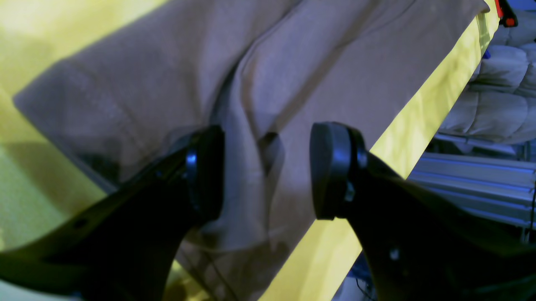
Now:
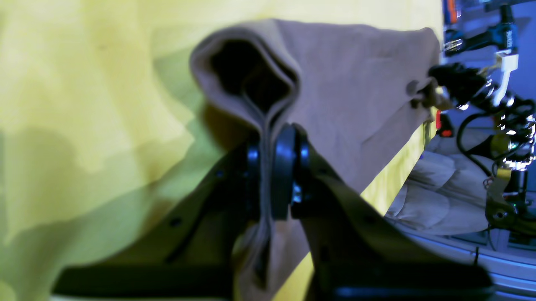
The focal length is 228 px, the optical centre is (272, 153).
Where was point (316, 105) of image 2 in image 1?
[280, 64]
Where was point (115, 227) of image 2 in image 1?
hidden
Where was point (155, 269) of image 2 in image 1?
on the gripper
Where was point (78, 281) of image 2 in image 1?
on the gripper
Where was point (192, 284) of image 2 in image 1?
on the gripper
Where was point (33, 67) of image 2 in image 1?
out of view
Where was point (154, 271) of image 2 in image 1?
on the gripper
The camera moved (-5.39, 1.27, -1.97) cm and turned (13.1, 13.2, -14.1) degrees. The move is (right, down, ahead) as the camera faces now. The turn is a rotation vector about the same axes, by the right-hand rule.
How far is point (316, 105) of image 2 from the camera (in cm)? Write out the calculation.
Same point in image 1: (280, 64)
Lens distortion: small
Corrected for the turn = (280, 64) rotated by (-13.1, -13.2, 14.1) degrees = (243, 117)
Shift in x = 243 - 316 = -73 px
Pixels from centre = 243 - 272 = -29 px
Depth = (focal length · move right - pixels from centre · move ahead) / shift = (228 · (-5.39) - (-29) · (-1.97)) / (-73) = (-1228.92 - 57.13) / (-73) = -1286.05 / (-73) = 17.6 cm
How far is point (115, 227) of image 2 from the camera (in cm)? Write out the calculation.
Same point in image 1: hidden, so can't triangulate
Depth ≈ 9.1 cm
